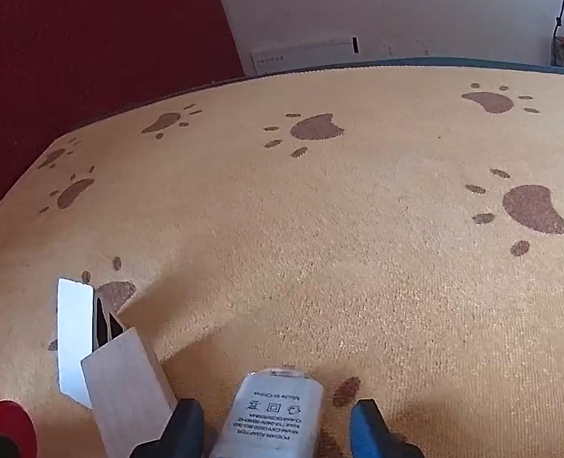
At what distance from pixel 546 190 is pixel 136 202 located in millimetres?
270

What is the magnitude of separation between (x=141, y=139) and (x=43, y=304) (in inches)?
7.80

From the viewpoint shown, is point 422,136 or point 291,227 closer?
point 291,227

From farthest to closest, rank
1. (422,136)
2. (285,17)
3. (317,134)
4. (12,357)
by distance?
(285,17)
(317,134)
(422,136)
(12,357)

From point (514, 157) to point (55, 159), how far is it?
0.456 m

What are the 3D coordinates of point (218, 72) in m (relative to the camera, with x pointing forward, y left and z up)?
(1.252, 0.203, 0.522)

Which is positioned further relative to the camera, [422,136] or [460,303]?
[422,136]

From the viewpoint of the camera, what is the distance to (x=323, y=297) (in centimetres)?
17.7

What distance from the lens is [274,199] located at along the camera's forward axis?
240 mm

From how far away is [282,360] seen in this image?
0.157m

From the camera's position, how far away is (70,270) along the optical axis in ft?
0.798

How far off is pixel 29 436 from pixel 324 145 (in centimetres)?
24.2

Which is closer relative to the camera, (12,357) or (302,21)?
(12,357)

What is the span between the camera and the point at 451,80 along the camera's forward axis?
324 millimetres

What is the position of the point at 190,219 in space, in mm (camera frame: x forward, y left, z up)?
(246, 56, 7)

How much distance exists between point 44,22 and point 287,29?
3.517ft

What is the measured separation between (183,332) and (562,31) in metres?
1.658

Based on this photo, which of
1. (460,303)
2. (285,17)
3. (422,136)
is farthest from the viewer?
(285,17)

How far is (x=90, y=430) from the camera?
0.150 metres

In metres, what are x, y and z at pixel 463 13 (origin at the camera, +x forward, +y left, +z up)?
(1.220, -0.645, 0.821)

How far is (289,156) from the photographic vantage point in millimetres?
273

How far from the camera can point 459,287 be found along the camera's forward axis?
16.4cm

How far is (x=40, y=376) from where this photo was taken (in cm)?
18.1
